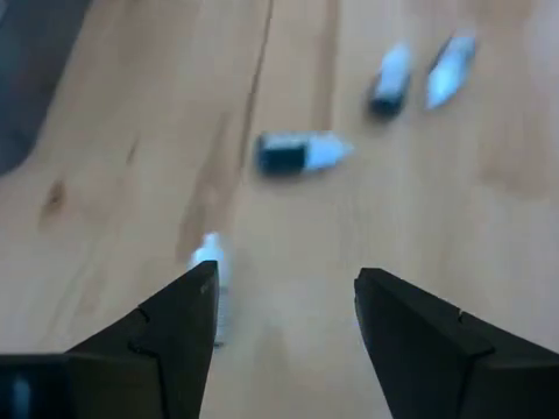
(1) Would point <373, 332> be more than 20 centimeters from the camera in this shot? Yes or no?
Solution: No.
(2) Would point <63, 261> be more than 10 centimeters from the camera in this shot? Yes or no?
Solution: Yes.
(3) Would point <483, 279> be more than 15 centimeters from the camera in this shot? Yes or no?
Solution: Yes.
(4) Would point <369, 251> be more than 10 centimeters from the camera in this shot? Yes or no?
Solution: Yes.
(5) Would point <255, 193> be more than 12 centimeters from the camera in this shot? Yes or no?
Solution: Yes.
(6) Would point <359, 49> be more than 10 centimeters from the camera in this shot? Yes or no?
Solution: Yes.
